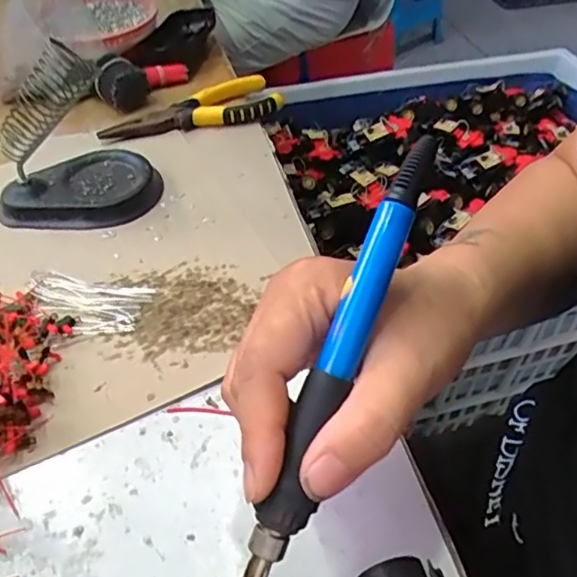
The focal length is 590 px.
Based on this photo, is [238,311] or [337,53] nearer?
[238,311]

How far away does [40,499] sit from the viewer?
0.29 metres

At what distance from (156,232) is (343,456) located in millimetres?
275

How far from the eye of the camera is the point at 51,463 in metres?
0.30

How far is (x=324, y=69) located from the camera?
1.22 m

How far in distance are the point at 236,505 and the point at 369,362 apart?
4.91 inches

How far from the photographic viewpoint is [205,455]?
304 millimetres

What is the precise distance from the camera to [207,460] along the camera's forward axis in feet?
0.99

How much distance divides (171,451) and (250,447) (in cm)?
12.8

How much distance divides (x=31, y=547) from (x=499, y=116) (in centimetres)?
118.5

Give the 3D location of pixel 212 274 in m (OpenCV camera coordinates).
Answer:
(-0.050, -0.009, 0.391)

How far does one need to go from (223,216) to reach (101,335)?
0.13 m

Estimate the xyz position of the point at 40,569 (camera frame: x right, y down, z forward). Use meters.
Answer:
(-0.113, 0.127, 0.267)

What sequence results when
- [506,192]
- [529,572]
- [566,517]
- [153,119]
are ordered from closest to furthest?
[566,517] → [529,572] → [506,192] → [153,119]

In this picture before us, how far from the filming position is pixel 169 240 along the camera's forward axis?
413 millimetres

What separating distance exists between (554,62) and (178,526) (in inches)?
52.36

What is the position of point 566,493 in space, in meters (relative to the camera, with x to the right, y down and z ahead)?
(0.125, 0.092, 0.268)

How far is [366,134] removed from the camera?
3.681 feet

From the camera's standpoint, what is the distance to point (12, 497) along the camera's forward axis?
289mm

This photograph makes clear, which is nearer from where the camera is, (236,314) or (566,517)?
(566,517)

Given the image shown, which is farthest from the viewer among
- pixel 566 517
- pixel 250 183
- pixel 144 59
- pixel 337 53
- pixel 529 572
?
pixel 337 53

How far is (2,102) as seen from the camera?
55.1cm

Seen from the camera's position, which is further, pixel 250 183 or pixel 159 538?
pixel 250 183
